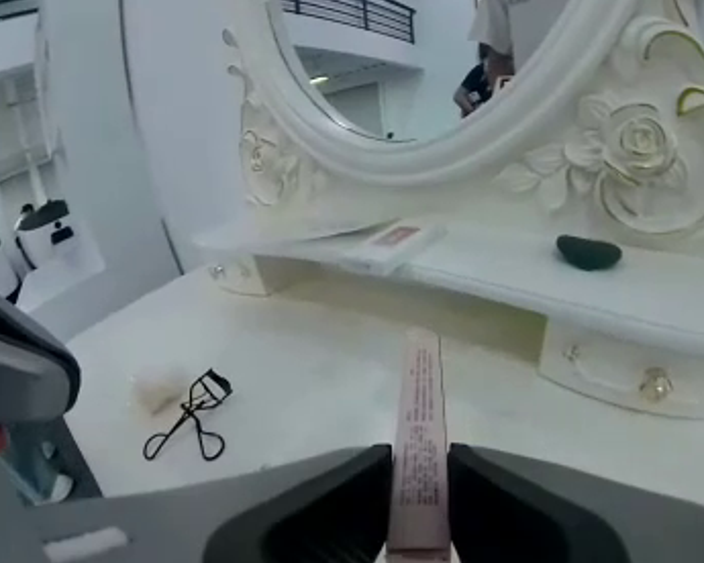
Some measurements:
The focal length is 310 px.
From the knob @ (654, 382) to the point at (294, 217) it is 51 cm.
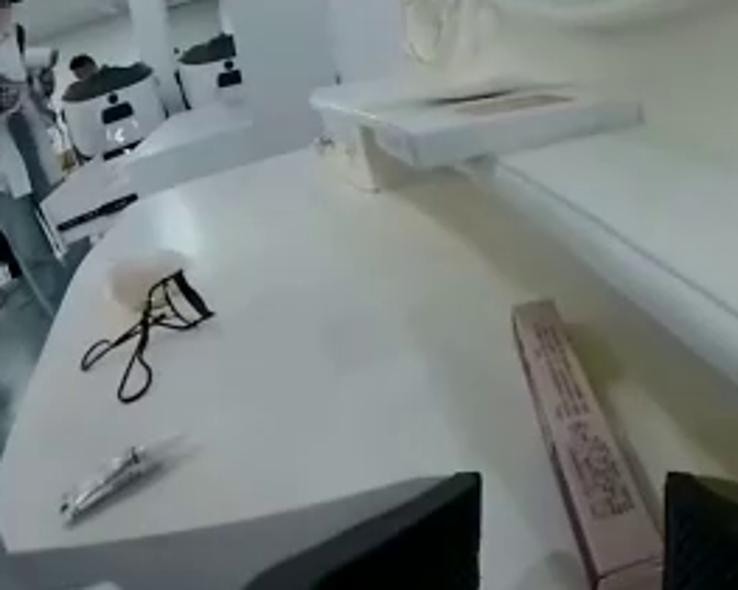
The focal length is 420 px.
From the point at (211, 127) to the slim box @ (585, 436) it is 140 cm.
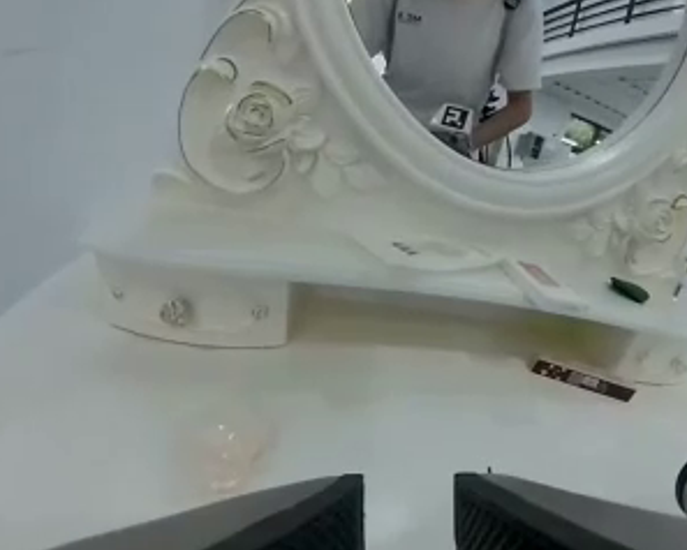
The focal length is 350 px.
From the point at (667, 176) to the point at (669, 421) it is 32 cm.
